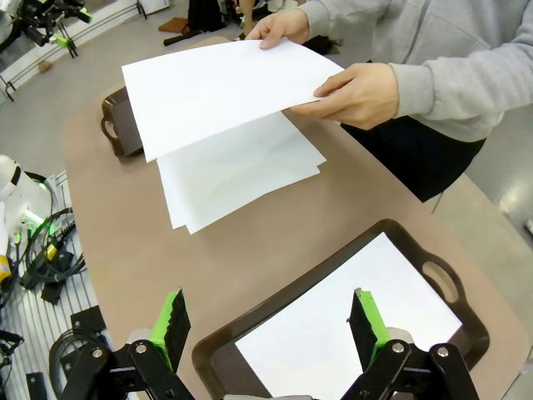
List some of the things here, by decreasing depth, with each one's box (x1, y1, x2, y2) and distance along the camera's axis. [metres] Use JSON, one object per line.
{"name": "brown plastic tray", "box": [101, 87, 142, 158], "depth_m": 0.698}
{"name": "brown plastic tray", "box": [192, 220, 490, 398], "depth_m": 0.408}

